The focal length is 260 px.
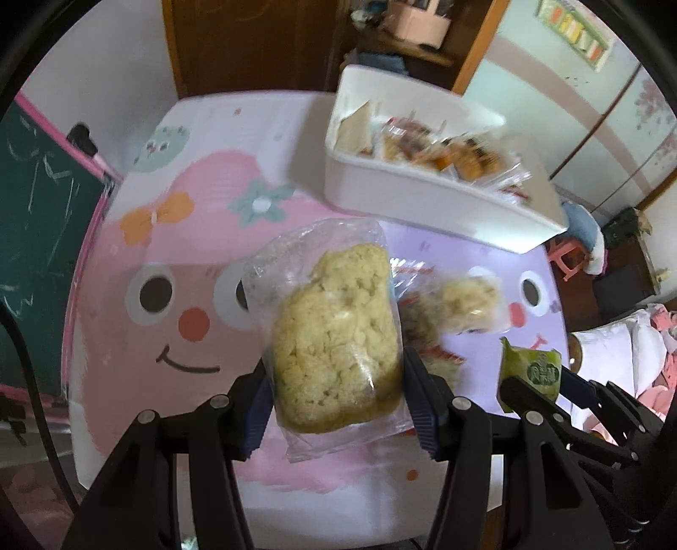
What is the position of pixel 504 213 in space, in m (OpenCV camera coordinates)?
(0.182, -0.080, 0.232)

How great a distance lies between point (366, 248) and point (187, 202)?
25.8 centimetres

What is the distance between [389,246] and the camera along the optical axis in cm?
27.7

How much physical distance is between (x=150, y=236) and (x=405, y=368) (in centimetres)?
29.7

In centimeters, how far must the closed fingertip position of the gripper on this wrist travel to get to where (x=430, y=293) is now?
13.3

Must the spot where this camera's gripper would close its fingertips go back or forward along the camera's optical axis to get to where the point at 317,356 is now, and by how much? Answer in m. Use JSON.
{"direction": "back", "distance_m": 0.037}

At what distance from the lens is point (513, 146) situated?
0.327m

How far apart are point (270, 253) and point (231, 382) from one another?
0.491 ft

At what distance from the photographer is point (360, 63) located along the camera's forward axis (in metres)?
0.825

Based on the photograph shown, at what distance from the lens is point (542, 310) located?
0.281 m

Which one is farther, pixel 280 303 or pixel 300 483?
pixel 300 483

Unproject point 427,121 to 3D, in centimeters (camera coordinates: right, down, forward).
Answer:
(15.7, -28.5, 36.2)

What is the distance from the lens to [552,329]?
27.3 centimetres

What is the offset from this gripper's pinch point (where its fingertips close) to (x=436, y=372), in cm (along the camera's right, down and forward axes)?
(9.0, 4.3, 8.3)

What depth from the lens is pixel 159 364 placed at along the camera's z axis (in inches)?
7.82

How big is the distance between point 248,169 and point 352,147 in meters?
0.132

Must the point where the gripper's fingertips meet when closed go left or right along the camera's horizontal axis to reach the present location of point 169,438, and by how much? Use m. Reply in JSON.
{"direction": "left", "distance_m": 0.053}

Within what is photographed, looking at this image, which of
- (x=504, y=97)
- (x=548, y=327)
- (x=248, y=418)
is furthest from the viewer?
(x=504, y=97)

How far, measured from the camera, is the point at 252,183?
0.285 meters

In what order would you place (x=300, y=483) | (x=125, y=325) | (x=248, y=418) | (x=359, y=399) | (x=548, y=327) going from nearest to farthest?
(x=248, y=418), (x=359, y=399), (x=300, y=483), (x=125, y=325), (x=548, y=327)

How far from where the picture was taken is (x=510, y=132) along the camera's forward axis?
329mm

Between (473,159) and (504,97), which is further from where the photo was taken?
(504,97)

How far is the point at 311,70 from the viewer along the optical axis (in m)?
0.992

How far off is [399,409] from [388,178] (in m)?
0.193

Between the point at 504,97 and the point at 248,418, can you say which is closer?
the point at 248,418

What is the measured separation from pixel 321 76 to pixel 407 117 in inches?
42.01

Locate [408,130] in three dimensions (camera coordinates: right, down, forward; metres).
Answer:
(0.100, -0.215, 0.303)
